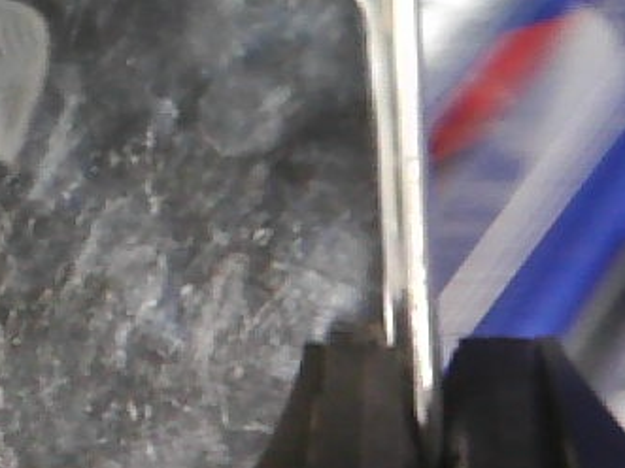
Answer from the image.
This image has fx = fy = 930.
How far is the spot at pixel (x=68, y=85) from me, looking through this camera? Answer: 16.7 centimetres.
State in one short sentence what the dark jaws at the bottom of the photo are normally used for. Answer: They are normally used to grip and hold objects.
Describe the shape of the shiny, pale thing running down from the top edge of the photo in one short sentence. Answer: It is long, narrow and nearly straight.
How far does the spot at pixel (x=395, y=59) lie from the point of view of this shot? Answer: 15.8 centimetres.
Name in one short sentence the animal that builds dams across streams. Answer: Beavers build dams across streams.
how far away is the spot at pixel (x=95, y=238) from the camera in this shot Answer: 16.4 centimetres.
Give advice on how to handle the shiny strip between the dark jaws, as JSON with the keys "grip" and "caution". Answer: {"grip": "close the jaws evenly on both sides", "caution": "avoid twisting or bending it"}
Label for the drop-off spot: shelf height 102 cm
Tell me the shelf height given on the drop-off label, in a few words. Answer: 102 cm
